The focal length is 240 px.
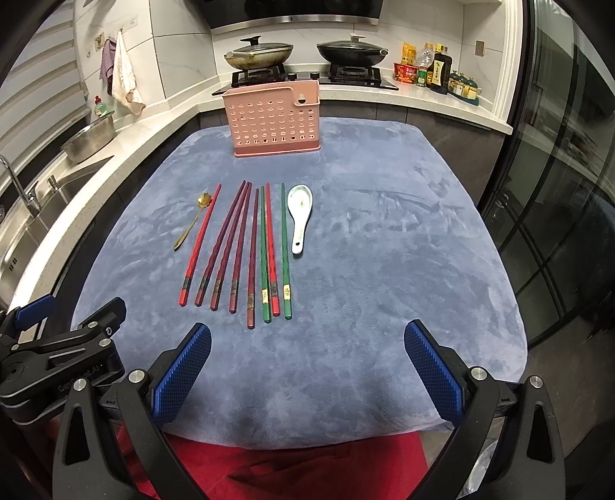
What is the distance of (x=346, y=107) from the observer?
28.93 inches

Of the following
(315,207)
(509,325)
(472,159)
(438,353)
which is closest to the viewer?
(438,353)

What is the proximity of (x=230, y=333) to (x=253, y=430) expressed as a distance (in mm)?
107

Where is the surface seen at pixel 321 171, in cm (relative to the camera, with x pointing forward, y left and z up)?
(41.6, -2.2, 16.0)

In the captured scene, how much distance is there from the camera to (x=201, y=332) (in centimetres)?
10.0

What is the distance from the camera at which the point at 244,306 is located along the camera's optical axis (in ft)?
0.847

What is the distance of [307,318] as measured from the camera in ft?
0.811

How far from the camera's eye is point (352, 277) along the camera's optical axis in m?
0.275

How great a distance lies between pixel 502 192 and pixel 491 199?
0.274 ft

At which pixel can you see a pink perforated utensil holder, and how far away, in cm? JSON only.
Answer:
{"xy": [273, 119], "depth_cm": 40.2}

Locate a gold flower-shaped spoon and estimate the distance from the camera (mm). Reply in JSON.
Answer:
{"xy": [192, 223], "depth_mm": 347}

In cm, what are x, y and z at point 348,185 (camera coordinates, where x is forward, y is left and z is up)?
(38.7, -6.6, 12.4)

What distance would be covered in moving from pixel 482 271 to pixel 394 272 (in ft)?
0.459

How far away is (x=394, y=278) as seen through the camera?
0.271m

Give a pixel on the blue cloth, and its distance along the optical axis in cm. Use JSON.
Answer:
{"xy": [384, 250], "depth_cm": 29.8}

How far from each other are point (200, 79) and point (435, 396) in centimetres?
141.1

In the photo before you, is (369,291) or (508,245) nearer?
(369,291)

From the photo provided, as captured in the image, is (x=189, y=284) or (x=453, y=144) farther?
(x=453, y=144)

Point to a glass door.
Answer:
[557, 192]

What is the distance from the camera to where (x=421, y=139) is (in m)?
0.521

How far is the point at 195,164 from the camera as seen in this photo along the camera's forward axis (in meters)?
0.470

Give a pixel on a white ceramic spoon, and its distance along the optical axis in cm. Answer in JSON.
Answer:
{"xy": [300, 215], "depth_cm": 33.4}
